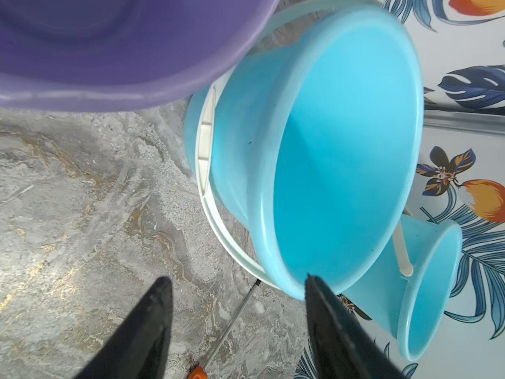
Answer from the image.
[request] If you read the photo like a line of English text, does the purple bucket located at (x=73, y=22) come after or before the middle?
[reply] Before
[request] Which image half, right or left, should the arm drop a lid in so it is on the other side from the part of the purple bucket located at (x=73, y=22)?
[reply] Right
